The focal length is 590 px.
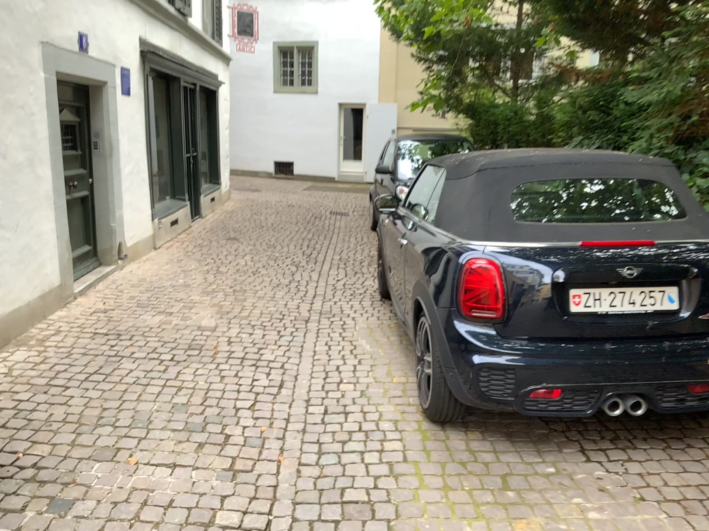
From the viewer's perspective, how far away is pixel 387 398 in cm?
340

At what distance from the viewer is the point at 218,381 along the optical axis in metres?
3.52

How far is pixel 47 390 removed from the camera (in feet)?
10.7

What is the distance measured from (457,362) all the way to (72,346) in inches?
102

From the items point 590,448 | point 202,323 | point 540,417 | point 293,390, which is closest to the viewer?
point 590,448

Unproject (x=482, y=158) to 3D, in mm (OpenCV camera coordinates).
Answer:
(707, -575, 3145)

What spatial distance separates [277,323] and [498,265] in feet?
7.72

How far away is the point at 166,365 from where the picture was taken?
12.1 feet

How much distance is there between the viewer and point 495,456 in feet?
9.16

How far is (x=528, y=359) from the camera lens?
8.66ft

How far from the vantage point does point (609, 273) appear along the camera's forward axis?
263 centimetres

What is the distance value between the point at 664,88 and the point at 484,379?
2.70m

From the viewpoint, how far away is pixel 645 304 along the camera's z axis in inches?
104

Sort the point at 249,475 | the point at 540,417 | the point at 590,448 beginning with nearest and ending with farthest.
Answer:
1. the point at 249,475
2. the point at 590,448
3. the point at 540,417

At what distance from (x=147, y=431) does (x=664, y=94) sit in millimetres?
3937

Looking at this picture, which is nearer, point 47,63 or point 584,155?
point 584,155

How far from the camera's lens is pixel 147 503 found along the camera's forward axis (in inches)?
93.0

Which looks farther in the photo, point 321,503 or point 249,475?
point 249,475

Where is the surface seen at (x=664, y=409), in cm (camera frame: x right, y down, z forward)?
(151, 68, 282)

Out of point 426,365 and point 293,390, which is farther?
point 293,390

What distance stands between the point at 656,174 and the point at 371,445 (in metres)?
1.98

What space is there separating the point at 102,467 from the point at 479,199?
2242mm

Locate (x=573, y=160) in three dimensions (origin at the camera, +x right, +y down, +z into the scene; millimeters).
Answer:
(1122, -527, 2961)
